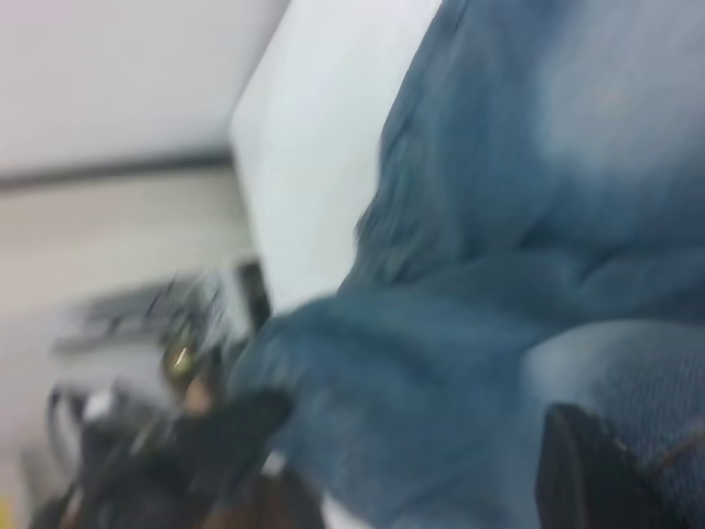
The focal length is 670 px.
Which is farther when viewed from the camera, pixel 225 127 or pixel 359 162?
pixel 225 127

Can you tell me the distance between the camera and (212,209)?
3.002 ft

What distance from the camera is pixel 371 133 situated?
531mm

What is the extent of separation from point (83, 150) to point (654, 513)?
82.8 cm

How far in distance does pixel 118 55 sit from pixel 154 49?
0.034 metres

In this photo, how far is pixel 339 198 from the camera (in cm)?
61.4

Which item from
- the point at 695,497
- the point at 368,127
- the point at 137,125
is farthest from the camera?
the point at 137,125

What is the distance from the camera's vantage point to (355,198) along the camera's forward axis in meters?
0.584

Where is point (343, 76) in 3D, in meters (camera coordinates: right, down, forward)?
(-0.003, -0.159, 0.553)

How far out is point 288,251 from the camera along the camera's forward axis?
0.780 metres

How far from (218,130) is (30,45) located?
12.05 inches

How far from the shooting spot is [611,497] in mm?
91

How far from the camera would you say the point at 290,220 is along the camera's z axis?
74.9 centimetres

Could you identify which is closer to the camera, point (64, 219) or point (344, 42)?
point (344, 42)

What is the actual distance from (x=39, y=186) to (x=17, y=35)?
30.7 cm

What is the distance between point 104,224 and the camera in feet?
2.793

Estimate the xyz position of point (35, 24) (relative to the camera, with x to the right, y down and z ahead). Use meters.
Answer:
(-0.257, -0.203, 0.559)

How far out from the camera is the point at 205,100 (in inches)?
30.72

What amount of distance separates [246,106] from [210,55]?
0.116 m

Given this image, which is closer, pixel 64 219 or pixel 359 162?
pixel 359 162

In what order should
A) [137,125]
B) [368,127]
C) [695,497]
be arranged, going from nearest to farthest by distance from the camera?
[695,497], [368,127], [137,125]

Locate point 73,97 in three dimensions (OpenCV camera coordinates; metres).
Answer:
(-0.278, -0.176, 0.689)

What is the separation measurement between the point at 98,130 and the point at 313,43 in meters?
0.317
